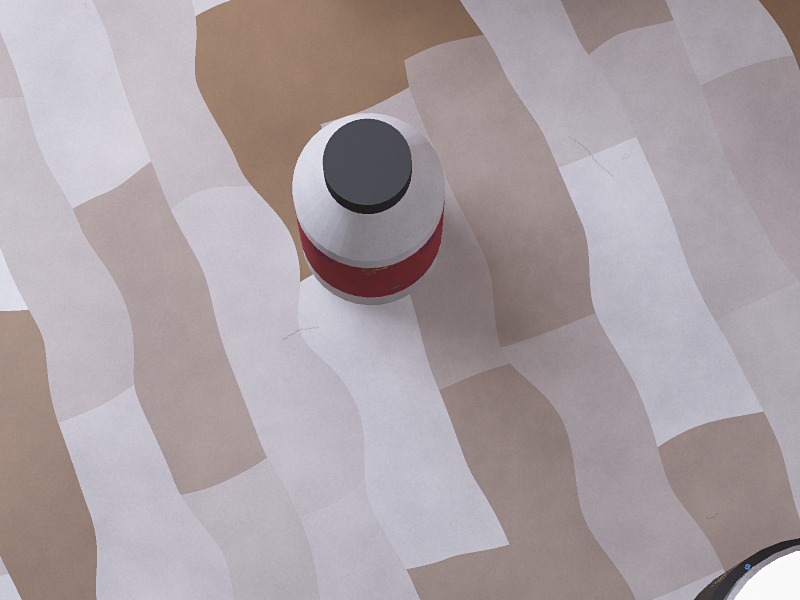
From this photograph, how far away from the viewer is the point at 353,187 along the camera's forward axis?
783 millimetres

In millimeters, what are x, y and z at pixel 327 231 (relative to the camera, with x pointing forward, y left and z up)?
(808, 25, 24)

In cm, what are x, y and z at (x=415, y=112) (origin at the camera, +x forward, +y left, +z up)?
(90.4, -0.6, 7.2)

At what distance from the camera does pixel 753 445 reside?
2.880ft

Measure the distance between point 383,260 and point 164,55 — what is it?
15.1 cm

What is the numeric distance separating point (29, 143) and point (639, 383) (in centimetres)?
25.1

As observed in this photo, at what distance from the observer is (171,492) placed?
87.4 cm

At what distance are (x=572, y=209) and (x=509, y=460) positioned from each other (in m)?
0.10

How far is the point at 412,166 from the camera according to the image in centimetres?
80.1

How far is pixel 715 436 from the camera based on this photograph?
2.882ft

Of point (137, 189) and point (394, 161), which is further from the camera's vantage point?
point (137, 189)

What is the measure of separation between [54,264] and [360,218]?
0.15 m

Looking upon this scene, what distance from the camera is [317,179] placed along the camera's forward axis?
2.636 ft

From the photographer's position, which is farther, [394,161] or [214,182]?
[214,182]

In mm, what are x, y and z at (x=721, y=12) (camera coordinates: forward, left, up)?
(912, -125, 112)

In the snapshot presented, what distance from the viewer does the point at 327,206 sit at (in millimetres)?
802

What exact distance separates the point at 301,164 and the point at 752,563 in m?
0.21

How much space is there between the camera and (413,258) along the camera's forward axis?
2.729 ft

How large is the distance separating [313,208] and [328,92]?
109 mm

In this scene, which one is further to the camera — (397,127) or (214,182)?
(214,182)

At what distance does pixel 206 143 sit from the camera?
0.90 metres
